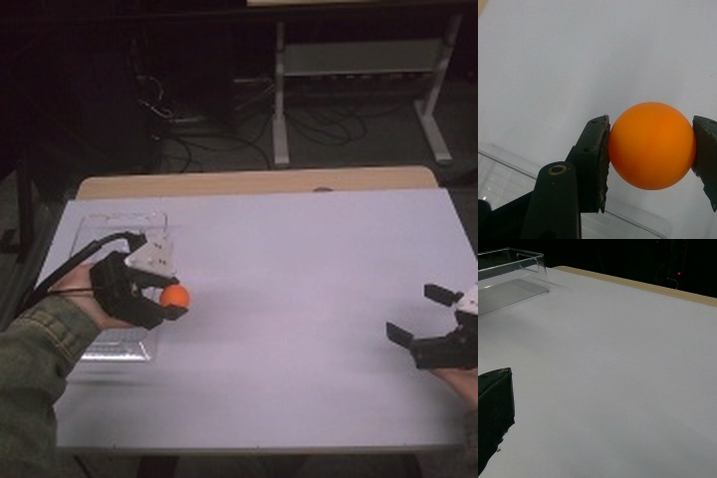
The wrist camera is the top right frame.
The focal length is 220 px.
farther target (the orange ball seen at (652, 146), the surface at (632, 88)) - The surface at (632, 88)
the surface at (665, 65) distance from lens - 257 millimetres
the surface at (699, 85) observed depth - 237 millimetres
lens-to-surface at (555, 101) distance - 297 millimetres
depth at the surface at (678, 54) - 255 millimetres
